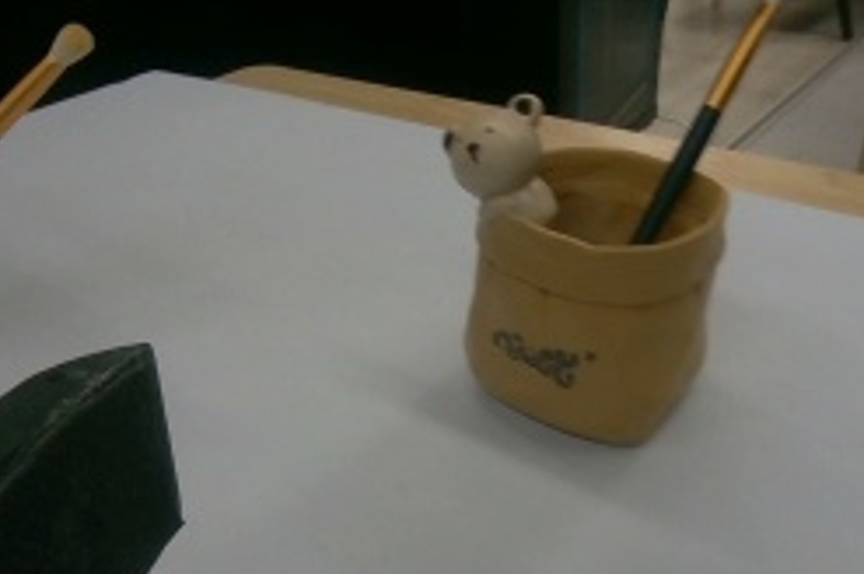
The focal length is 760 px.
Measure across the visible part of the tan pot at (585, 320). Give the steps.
Real size: about 9.8 cm
Edge pixels: (566, 427), (616, 152)
Size in pixels = sqrt((616 - 566)^2 + (427 - 152)^2) = 280 px
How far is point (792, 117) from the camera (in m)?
2.30
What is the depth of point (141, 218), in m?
0.42
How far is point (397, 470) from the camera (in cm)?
25.7
